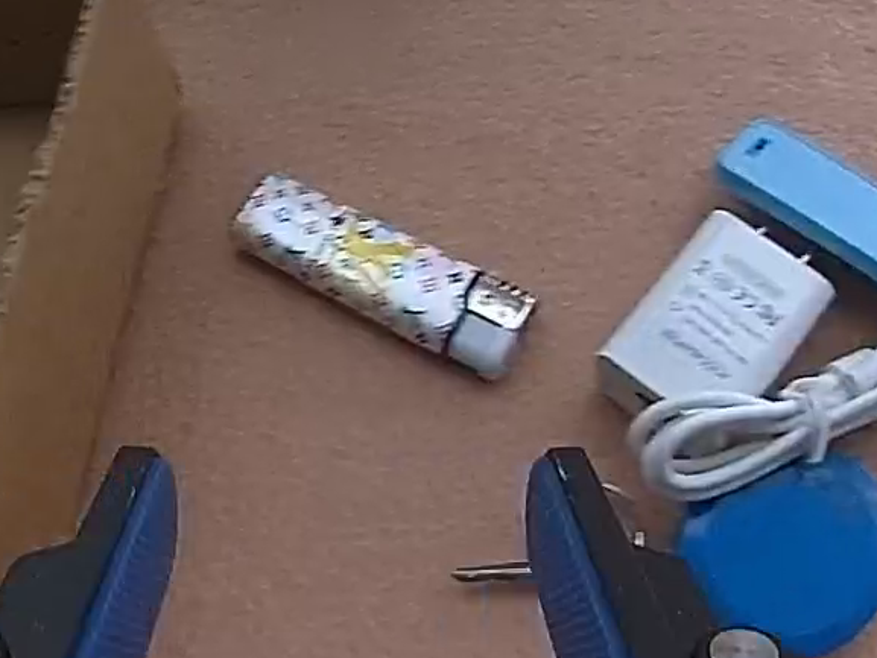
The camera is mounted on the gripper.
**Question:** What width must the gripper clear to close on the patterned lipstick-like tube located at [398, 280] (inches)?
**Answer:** 0.9

